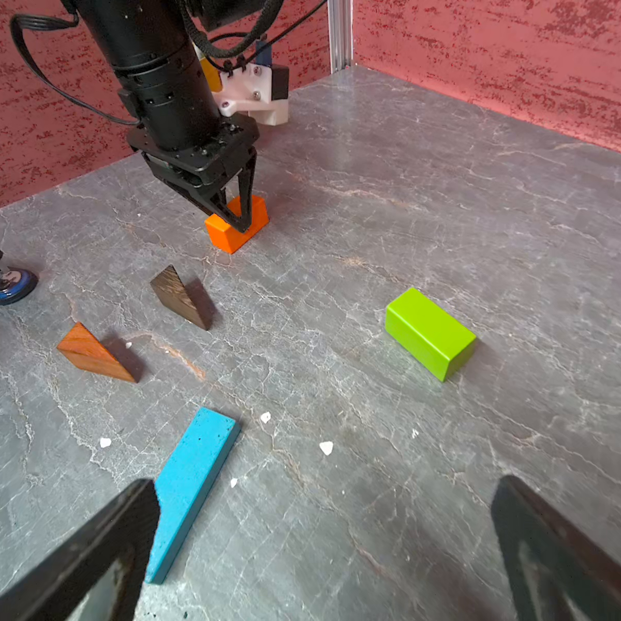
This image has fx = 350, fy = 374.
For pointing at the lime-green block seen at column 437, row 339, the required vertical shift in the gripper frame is down.
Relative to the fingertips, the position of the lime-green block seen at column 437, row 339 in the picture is higher.
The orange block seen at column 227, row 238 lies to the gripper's left.
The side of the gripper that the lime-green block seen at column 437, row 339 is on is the right.
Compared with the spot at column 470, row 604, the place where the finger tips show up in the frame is higher.
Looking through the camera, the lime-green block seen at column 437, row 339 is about 243 mm away.
